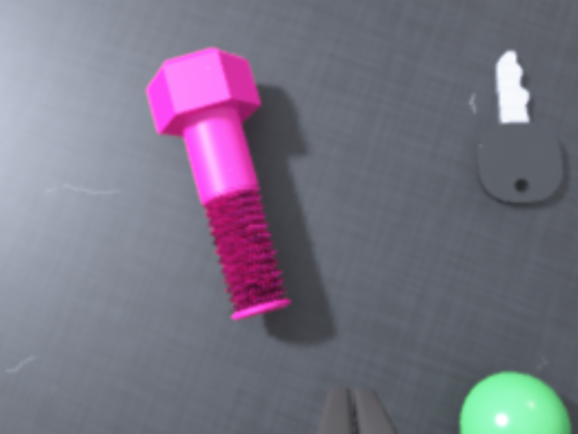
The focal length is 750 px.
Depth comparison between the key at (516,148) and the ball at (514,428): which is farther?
The key.
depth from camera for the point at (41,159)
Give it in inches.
Approximately 8.5 inches.
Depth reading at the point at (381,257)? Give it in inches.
Approximately 8.2 inches.
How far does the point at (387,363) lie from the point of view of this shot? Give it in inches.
Approximately 8.0 inches.
